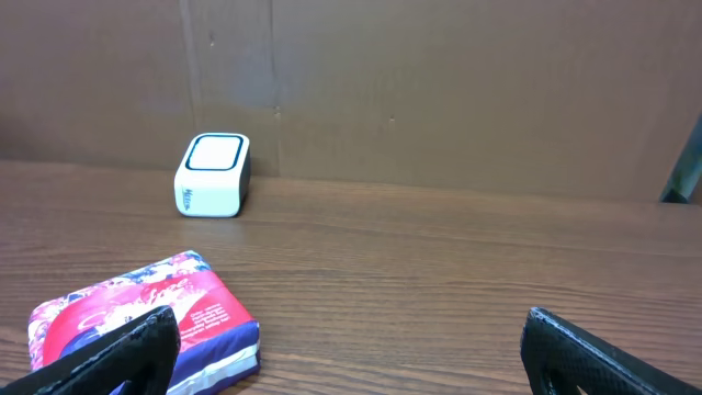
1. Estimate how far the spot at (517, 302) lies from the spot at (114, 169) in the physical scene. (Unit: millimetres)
689 millimetres
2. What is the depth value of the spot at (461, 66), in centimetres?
55.0 centimetres
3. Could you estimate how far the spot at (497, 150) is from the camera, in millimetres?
605 millimetres
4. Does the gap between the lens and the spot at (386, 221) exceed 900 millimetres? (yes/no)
No
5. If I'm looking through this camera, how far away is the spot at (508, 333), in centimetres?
33.4 centimetres
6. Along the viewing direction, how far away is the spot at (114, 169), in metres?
0.652 metres
